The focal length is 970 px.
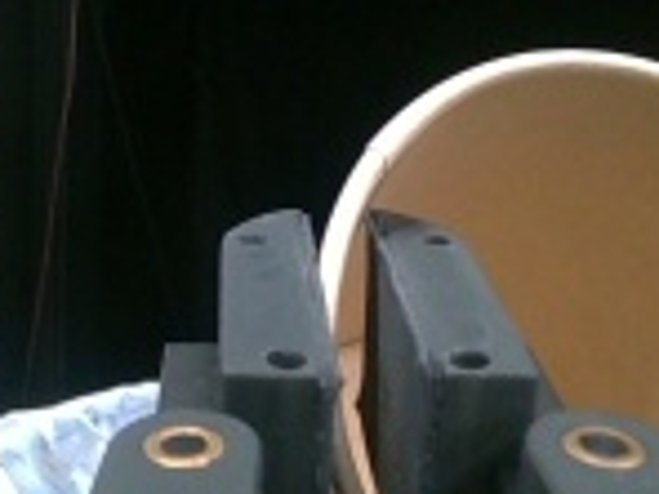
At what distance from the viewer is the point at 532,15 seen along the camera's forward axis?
3.769 feet

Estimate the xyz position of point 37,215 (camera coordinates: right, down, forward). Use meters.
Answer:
(-0.471, -0.050, 1.516)

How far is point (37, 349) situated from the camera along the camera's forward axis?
5.208 ft

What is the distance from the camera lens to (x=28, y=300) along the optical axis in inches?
61.57

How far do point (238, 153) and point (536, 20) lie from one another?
1.681ft

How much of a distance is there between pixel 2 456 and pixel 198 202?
4.223 ft

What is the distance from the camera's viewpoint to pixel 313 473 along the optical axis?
0.082m

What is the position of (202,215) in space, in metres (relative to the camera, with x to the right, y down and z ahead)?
(-0.207, -0.050, 1.540)

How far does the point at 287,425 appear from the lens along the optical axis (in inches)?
3.19

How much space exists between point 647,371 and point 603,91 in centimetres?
5.6

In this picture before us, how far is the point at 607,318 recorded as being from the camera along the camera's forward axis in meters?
0.193

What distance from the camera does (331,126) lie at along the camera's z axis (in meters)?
1.358

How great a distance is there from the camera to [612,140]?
17.9 centimetres

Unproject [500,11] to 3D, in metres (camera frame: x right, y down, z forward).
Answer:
(0.200, -0.281, 1.172)

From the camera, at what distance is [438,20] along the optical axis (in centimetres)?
122.1
